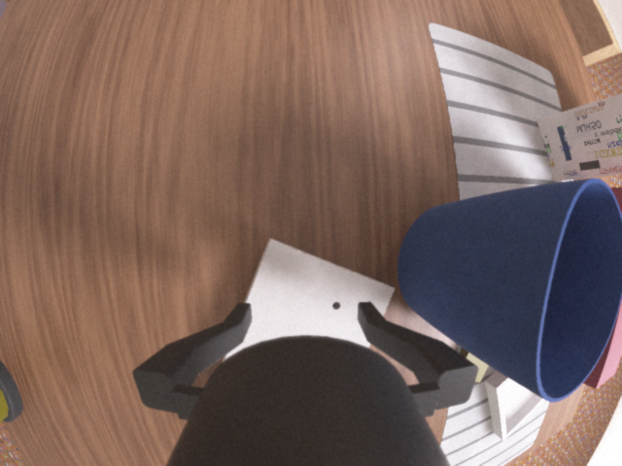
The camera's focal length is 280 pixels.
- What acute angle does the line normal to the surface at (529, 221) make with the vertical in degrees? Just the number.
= 89
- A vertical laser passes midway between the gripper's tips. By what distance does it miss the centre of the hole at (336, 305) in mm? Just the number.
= 28
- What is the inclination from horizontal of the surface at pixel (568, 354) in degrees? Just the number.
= 89
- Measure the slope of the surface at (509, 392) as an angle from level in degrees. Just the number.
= 0
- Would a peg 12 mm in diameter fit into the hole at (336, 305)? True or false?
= false
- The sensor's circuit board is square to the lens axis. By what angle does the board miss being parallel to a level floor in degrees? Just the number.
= 10
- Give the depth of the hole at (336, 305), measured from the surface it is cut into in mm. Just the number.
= 9
